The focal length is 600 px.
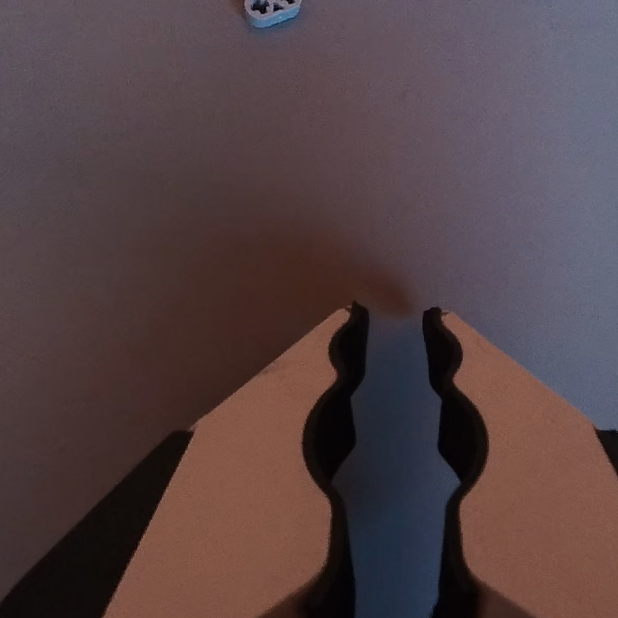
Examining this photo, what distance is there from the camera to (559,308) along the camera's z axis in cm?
16.4

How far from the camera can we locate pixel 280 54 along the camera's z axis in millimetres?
168

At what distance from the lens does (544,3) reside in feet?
0.598

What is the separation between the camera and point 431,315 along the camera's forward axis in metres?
0.132

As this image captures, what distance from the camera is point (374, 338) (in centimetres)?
15.6

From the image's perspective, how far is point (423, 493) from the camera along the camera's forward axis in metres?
0.149
